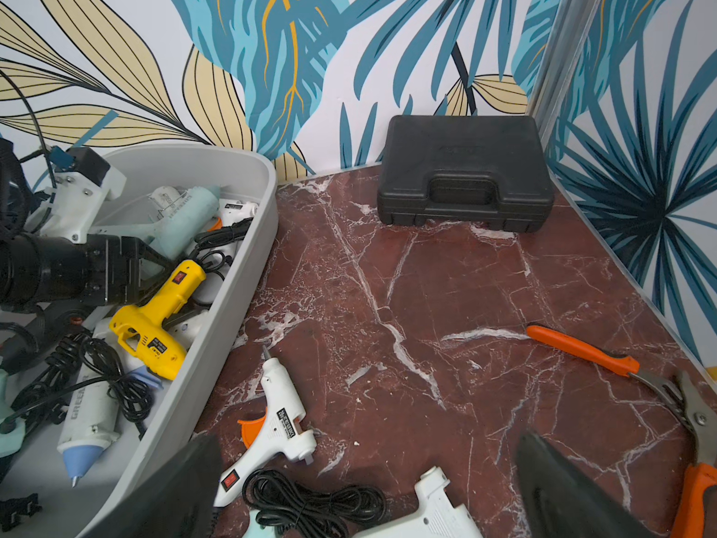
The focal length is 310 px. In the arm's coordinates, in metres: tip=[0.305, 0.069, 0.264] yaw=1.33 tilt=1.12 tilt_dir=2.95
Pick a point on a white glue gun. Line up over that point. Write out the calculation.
White glue gun: pixel (269, 435)
Spot straight below the gripper: (392, 505)
Offset right in the picture ~ -0.121 m
Offset up in the picture ~ 0.053 m
Picture right, in the arm's axes = (cos(yaw), sin(yaw)) = (cos(1.33), sin(1.33)) = (0.238, 0.971)
Picture up, in the arm's axes = (-sin(yaw), cos(yaw)) = (-0.971, 0.238)
Move = offset right * picture right + offset up * picture up = -0.121 * (0.238, 0.971) + 0.053 * (-0.971, 0.238) = (-0.080, -0.105) m
Goal = tip + move = (0.305, 0.069) + (-0.080, -0.105) = (0.225, -0.036) m
Distance to move = sqrt((-0.080)**2 + (-0.105)**2) = 0.132 m
Lined up to begin with (within 0.02 m)? 0.132 >= 0.02, so no
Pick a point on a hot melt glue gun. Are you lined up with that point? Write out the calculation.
Hot melt glue gun: pixel (134, 325)
Spot straight below the gripper: (392, 505)
Offset right in the picture ~ -0.276 m
Offset up in the picture ~ 0.146 m
Picture right, in the arm's axes = (cos(yaw), sin(yaw)) = (cos(1.33), sin(1.33)) = (0.238, 0.971)
Picture up, in the arm's axes = (-sin(yaw), cos(yaw)) = (-0.971, 0.238)
Move = offset right * picture right + offset up * picture up = -0.276 * (0.238, 0.971) + 0.146 * (-0.971, 0.238) = (-0.207, -0.233) m
Goal = tip + move = (0.305, 0.069) + (-0.207, -0.233) = (0.098, -0.164) m
Distance to move = sqrt((-0.207)**2 + (-0.233)**2) = 0.312 m
Lined up (within 0.02 m)? 0.312 >= 0.02, so no
